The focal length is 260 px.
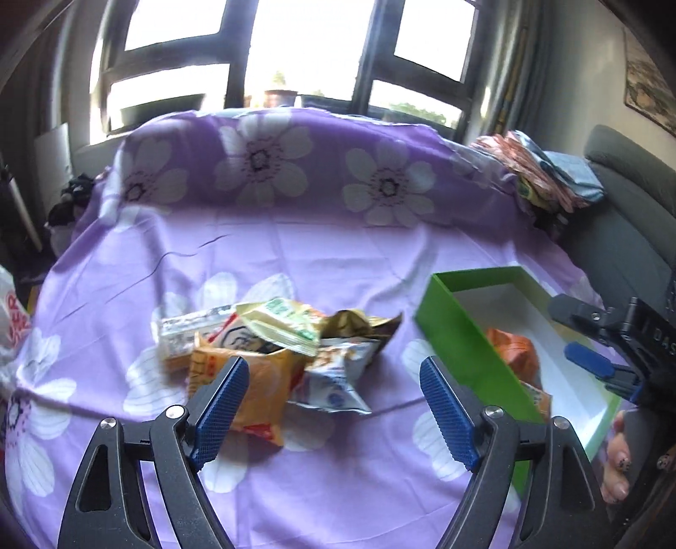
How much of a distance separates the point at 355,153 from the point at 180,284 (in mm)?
457

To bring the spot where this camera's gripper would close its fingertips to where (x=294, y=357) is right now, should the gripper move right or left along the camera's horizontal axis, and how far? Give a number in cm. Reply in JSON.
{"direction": "left", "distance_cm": 3.4}

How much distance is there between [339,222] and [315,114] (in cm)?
26.2

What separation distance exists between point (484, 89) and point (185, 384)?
1724 mm

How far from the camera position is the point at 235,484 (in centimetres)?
14.5

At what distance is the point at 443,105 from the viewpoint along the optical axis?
110.7cm

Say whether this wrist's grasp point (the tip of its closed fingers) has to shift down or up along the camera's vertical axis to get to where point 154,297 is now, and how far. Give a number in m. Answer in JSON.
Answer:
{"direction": "up", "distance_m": 0.024}

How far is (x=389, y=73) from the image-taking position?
2.961ft

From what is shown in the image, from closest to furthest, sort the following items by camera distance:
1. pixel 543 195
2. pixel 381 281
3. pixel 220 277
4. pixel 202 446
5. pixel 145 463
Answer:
pixel 202 446 → pixel 145 463 → pixel 220 277 → pixel 381 281 → pixel 543 195

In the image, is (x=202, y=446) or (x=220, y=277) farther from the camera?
(x=220, y=277)

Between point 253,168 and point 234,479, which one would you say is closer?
point 234,479

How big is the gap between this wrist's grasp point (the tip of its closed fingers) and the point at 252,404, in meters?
0.094

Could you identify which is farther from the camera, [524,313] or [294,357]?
[524,313]

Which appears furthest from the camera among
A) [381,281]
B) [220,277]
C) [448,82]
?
[448,82]

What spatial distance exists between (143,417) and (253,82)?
4.217 feet

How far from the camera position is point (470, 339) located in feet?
0.738

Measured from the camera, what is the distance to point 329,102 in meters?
1.022

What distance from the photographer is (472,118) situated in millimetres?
1121

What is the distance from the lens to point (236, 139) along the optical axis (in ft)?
1.431

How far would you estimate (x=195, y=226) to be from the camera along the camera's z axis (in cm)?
39.9

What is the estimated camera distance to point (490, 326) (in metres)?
0.322

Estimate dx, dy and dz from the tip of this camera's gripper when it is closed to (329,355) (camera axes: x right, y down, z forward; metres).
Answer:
(-0.005, 0.019, 0.077)

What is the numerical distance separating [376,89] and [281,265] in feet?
3.802

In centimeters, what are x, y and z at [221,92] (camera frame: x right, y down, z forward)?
(-50.2, -86.2, 82.0)

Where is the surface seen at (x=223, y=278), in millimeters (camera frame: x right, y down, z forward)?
(-146, -13, 318)

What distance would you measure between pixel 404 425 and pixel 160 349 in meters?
0.241

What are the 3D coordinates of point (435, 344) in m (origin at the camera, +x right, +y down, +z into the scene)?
(0.115, 0.064, 0.280)
